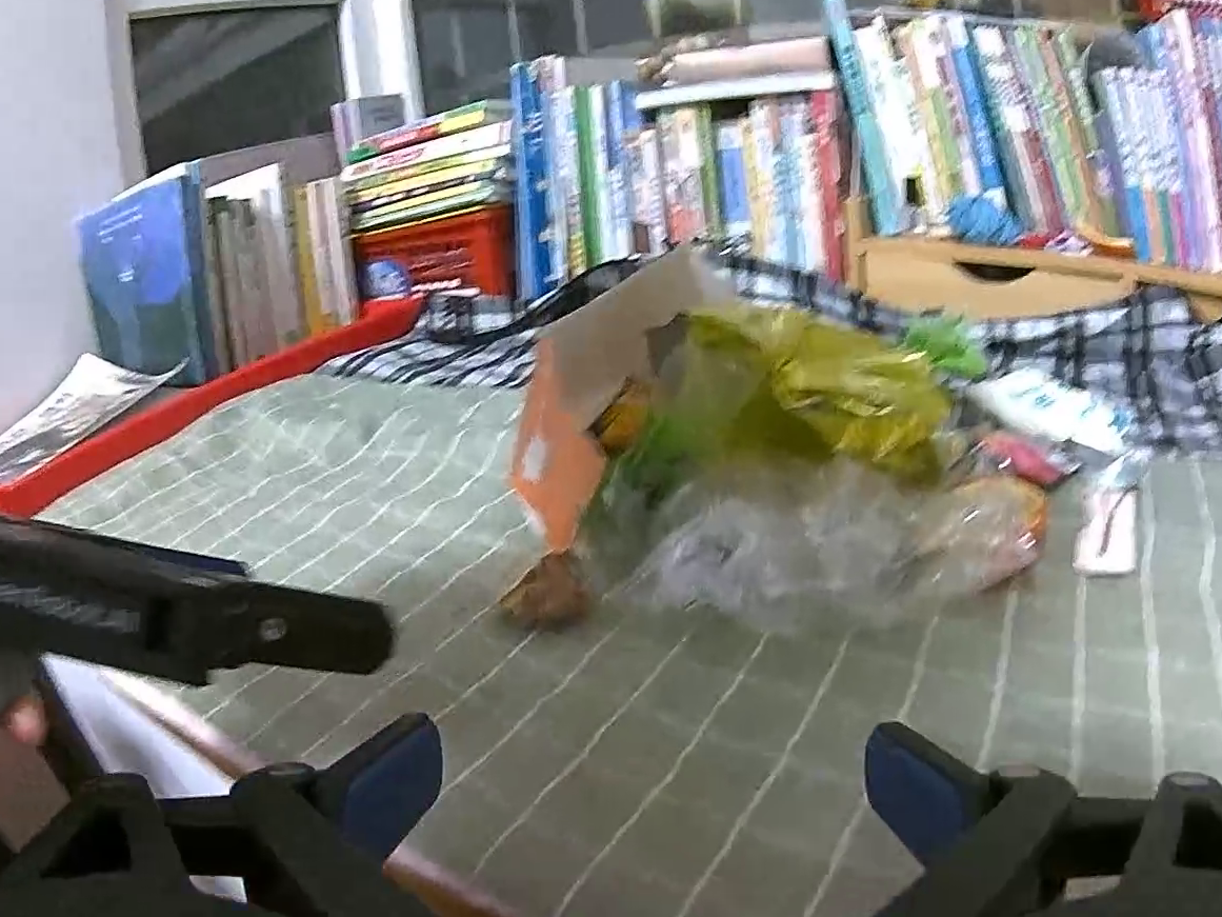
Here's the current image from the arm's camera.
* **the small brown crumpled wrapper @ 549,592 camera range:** 32.3cm.
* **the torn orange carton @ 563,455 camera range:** 30.1cm.
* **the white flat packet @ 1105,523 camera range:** 33.1cm.
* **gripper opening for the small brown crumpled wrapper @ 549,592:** 3.9cm.
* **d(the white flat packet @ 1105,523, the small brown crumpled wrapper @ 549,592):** 25.9cm.
